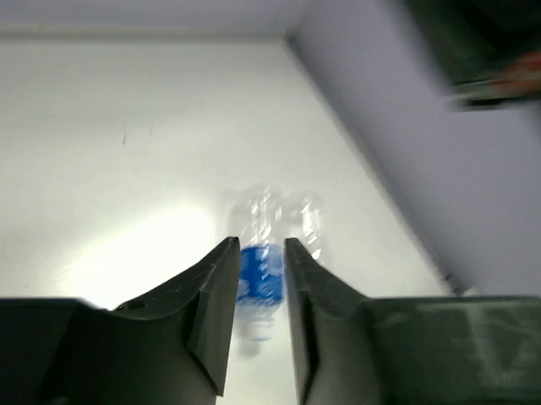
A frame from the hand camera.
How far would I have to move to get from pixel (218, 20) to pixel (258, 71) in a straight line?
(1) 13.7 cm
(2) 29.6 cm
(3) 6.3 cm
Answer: 1
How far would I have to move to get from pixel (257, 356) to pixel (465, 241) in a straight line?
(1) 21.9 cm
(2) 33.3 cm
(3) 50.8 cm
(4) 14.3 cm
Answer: 3
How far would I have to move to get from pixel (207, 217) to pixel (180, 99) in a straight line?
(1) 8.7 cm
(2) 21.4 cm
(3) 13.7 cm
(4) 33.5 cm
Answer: 2
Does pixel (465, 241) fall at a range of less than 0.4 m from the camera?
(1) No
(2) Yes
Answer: 1
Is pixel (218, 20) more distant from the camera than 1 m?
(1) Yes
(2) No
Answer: 2
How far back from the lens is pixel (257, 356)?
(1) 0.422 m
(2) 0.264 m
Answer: 1
